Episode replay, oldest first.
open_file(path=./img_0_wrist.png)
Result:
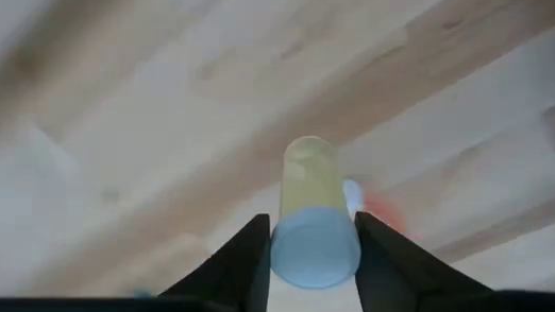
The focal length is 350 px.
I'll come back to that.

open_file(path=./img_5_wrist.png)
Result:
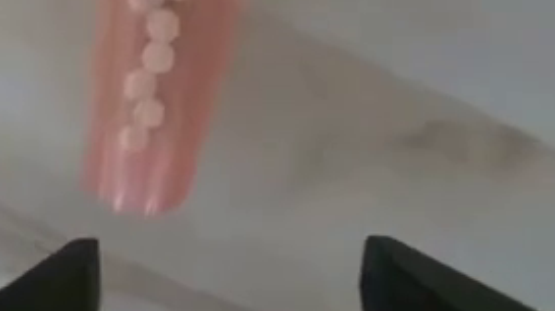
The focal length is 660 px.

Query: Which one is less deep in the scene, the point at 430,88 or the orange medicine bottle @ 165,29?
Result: The orange medicine bottle @ 165,29
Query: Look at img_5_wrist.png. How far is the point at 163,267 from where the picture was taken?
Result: About 15.9 cm
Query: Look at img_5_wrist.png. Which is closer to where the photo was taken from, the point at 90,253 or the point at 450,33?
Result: The point at 90,253
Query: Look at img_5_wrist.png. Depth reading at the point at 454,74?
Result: About 13.8 cm
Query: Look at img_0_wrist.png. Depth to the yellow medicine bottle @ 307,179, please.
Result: About 10.4 cm
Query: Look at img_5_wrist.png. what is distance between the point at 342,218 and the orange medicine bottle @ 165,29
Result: About 6.4 cm
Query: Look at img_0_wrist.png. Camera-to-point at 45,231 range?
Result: About 27.6 cm
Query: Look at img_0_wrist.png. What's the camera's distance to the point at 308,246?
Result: About 9.0 cm
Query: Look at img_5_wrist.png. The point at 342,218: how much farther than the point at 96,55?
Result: About 2.3 cm
